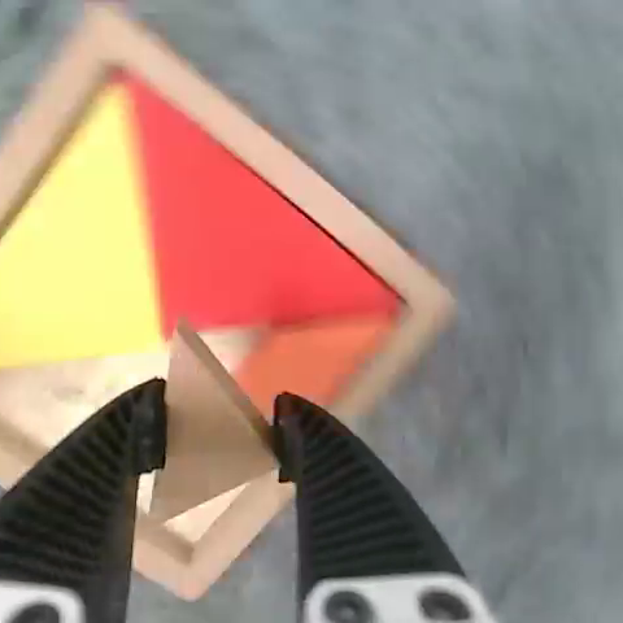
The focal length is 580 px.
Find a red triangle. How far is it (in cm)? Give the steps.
Location: (243, 260)
Edges: (161, 315), (269, 185)
Apparent span = sqrt((269 - 161)**2 + (315 - 185)**2) = 169 px
True span ~ 4.7 cm
Distance = focal length * true span / apparent span = 580 * 4.7 / 169 = 16.1 cm
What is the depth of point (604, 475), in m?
0.20
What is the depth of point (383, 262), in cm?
16.8
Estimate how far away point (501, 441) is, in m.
0.19
